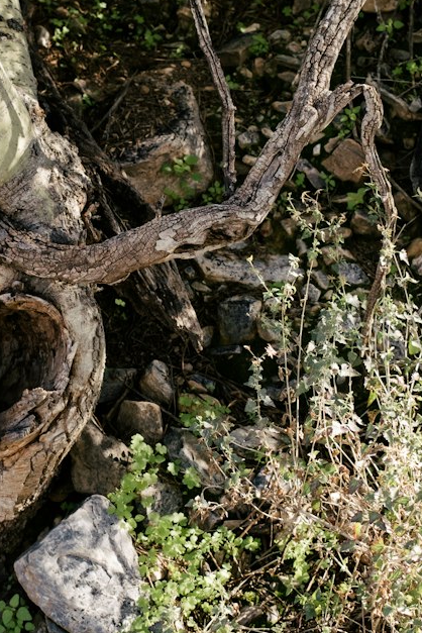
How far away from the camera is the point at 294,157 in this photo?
2.42 m

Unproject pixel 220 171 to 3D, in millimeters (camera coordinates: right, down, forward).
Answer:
(29, -445, 3504)

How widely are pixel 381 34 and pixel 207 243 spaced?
66.1 inches

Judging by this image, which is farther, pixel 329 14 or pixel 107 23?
pixel 107 23

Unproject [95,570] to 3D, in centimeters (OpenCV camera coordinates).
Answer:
(-27, 58, 266)

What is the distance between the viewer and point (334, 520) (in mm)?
2717

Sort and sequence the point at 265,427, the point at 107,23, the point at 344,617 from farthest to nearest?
the point at 107,23
the point at 265,427
the point at 344,617

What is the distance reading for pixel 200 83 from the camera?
3.68 metres

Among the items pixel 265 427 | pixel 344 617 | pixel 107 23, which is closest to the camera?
pixel 344 617

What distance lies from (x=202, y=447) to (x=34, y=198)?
2.66ft

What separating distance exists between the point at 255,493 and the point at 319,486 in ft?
0.53

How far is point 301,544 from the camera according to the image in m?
2.56

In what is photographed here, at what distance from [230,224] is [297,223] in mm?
1134

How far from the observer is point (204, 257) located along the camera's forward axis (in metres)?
3.35

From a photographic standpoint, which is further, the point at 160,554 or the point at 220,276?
the point at 220,276

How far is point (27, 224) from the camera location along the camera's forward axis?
2591 millimetres

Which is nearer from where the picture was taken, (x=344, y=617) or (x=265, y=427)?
(x=344, y=617)

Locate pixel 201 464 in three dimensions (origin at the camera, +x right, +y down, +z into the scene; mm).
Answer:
(-27, 374, 2944)

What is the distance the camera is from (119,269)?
2459 mm

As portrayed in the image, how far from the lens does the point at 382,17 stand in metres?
3.79

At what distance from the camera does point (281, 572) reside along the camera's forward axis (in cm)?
278

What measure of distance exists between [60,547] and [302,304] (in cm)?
98

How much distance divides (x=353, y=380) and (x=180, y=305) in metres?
0.52
